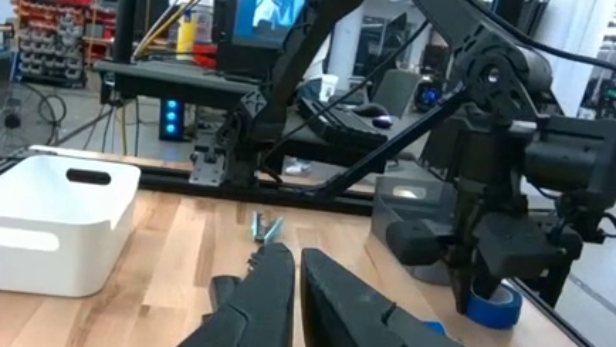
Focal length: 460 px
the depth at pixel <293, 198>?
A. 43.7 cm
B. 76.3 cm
B.
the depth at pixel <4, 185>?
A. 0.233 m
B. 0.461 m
B.
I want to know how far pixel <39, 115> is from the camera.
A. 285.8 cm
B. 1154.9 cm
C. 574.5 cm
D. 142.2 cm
A.
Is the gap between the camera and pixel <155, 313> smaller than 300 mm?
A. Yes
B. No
B.
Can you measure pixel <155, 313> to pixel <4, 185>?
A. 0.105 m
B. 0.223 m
B.
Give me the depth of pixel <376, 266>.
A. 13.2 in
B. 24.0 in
B.
